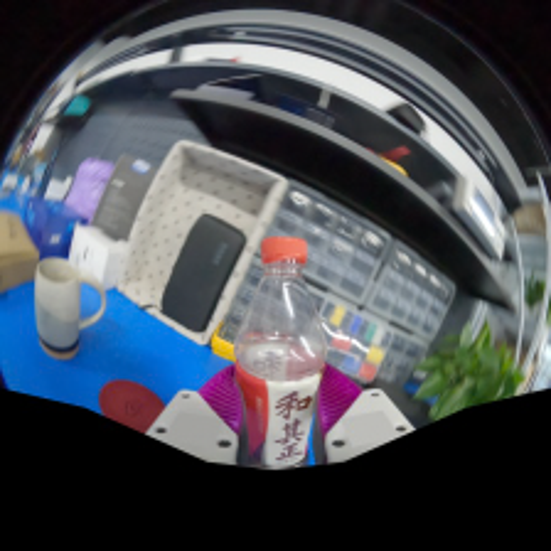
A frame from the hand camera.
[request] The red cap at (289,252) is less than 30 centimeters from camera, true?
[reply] Yes.
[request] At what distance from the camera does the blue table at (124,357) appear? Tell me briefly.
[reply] I'd estimate 23.0 centimeters.
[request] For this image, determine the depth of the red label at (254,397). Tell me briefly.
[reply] 10.0 centimeters.
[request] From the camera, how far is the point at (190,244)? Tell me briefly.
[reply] I'd say 36.2 centimeters.
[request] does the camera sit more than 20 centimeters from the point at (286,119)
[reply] Yes.
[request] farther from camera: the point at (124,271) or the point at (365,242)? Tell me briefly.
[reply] The point at (365,242), it's more distant.
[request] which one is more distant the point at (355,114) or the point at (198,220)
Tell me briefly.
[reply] I'd go with the point at (355,114).
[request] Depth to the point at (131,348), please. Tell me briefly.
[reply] It's roughly 25.9 centimeters from the lens.
